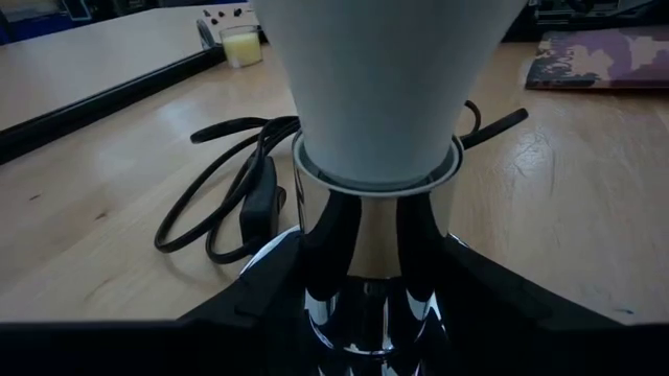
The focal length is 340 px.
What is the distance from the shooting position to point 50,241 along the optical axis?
0.620ft

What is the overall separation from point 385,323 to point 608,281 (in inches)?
4.13

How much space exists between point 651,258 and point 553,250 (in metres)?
0.036

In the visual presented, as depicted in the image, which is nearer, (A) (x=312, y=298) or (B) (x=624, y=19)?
(A) (x=312, y=298)

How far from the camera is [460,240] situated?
0.525ft

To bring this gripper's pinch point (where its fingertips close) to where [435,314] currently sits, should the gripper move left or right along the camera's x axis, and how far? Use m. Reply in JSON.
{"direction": "right", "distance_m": 0.019}

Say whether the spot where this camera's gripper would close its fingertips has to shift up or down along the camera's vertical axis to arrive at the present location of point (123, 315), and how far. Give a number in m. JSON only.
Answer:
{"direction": "down", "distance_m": 0.035}

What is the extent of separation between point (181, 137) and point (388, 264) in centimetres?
25.6

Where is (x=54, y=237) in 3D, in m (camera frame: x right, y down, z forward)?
(-0.162, 0.027, 0.192)

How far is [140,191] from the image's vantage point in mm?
222

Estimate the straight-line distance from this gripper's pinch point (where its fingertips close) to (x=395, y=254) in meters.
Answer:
0.029

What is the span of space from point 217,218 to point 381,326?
4.48 inches

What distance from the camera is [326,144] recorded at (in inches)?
2.80

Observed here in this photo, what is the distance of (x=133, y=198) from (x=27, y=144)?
0.533ft

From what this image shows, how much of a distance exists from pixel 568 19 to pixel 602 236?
1.096ft

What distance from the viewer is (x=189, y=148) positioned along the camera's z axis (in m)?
0.266

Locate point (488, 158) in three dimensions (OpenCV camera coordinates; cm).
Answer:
(9.5, -2.1, 21.2)

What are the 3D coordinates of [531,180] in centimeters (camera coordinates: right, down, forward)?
(11.0, -0.6, 19.0)

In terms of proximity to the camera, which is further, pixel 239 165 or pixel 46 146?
pixel 46 146

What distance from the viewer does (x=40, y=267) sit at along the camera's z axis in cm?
17.3

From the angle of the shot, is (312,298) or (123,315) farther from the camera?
(123,315)

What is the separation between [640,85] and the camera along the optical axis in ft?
0.819

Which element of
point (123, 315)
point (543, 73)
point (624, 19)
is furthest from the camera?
point (624, 19)

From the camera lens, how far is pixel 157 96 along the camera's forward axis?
0.377 m

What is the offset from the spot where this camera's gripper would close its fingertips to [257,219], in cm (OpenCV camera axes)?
(-4.4, -0.7, 3.7)

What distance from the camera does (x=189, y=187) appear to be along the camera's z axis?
21.2 cm

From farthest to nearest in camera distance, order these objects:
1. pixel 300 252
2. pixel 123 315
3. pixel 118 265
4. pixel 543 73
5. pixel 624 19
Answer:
pixel 624 19, pixel 543 73, pixel 118 265, pixel 123 315, pixel 300 252
